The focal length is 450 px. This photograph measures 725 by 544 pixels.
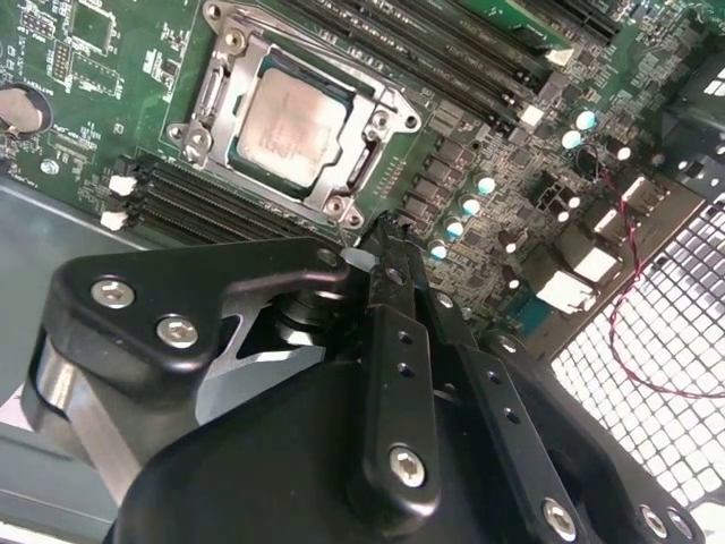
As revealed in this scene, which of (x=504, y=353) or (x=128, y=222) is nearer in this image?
(x=504, y=353)

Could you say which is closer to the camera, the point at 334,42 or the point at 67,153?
the point at 334,42

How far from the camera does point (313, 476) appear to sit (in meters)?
0.063

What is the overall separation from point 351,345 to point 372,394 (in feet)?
0.091

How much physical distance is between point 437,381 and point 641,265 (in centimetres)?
14.5

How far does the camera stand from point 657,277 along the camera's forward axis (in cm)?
18.7

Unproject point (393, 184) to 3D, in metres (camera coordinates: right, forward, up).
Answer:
(0.016, 0.219, 0.042)

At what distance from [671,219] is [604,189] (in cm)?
3.4

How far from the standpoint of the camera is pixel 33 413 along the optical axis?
78mm

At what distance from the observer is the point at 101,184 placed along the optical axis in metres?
0.224

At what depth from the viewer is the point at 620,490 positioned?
0.262ft

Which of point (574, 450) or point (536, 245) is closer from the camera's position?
point (574, 450)

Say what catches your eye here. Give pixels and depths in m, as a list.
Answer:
- green motherboard (103, 68): 0.196 m
- perforated case wall (634, 341): 0.185 m
- silvery cpu cover (384, 113): 0.195 m

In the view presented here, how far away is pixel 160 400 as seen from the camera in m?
0.068

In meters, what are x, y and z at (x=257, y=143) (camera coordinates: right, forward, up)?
(-0.046, 0.202, 0.057)

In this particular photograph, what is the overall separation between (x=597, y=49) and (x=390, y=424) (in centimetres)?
18.9

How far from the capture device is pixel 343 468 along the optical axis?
66 millimetres

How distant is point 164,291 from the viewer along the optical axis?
0.249 feet
